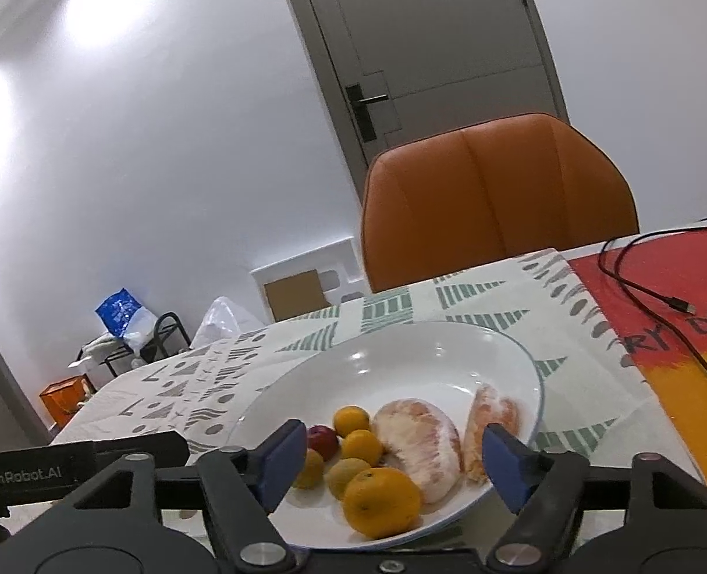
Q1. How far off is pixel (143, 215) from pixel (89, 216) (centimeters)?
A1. Straight line: 33.9 cm.

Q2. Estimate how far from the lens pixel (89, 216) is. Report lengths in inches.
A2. Somewhere near 72.6 in.

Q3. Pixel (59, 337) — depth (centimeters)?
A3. About 210.7 cm from the camera.

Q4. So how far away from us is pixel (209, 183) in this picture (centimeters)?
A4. Depth: 174.3 cm.

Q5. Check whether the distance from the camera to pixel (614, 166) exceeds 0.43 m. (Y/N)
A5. Y

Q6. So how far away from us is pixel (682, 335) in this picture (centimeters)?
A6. Roughly 25.2 cm from the viewpoint.

